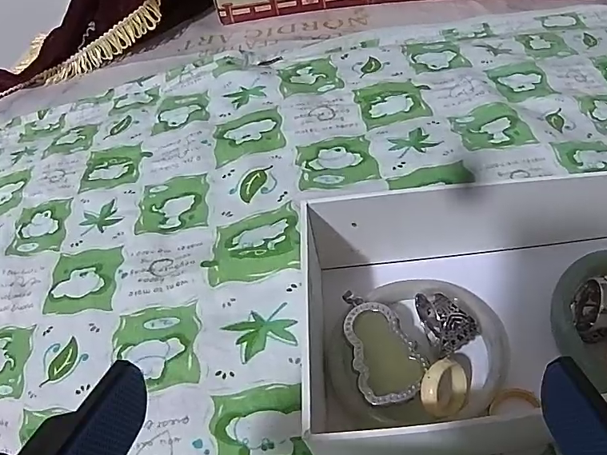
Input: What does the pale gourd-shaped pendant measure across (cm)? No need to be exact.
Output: 2 centimeters
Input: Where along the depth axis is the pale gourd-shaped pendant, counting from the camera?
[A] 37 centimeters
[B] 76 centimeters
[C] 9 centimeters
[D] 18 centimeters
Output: [D]
